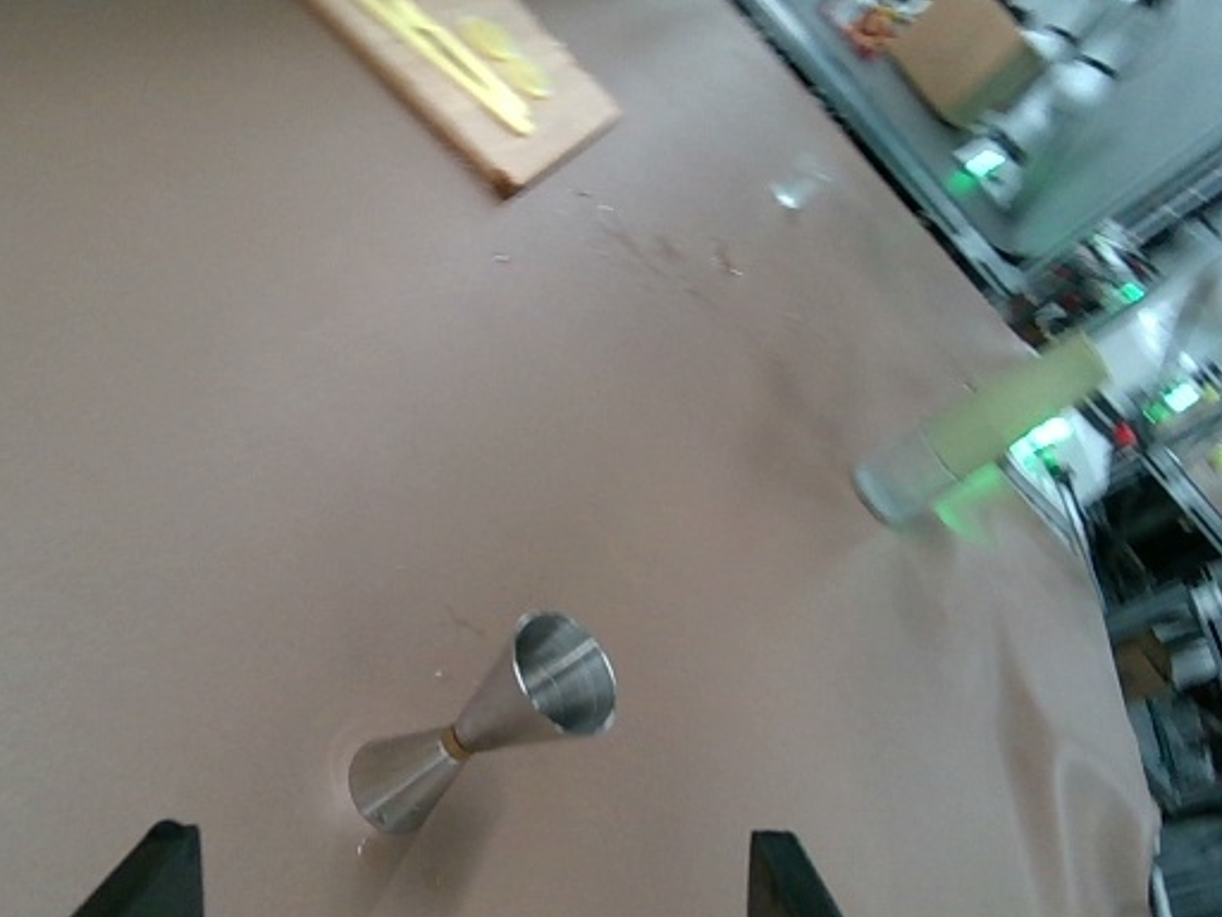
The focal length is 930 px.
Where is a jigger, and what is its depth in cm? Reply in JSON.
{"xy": [554, 710], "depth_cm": 35.7}
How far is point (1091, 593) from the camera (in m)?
1.255
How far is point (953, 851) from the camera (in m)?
0.658
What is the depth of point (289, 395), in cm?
47.5
